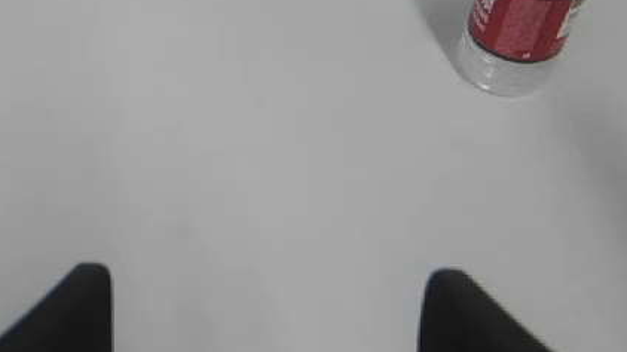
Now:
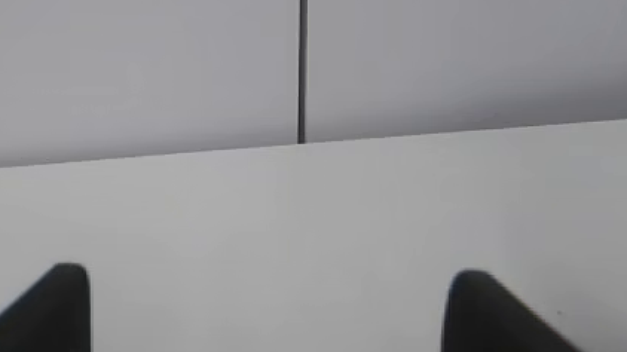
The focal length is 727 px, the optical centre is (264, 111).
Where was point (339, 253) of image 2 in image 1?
out of view
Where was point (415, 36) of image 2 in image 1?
out of view
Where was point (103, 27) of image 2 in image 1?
out of view
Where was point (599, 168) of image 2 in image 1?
out of view
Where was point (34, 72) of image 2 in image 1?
out of view
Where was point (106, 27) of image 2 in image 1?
out of view
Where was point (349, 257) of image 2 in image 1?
out of view
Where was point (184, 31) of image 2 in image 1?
out of view
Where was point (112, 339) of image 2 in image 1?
out of view
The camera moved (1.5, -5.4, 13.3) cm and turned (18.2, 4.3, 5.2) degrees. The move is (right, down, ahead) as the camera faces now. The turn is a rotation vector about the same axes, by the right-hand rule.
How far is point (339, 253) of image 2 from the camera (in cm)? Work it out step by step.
In image 1: out of view, so can't triangulate
Depth by eye: about 44.7 cm
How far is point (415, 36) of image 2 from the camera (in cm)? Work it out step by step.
In image 1: out of view, so can't triangulate
Depth by eye: about 58.9 cm
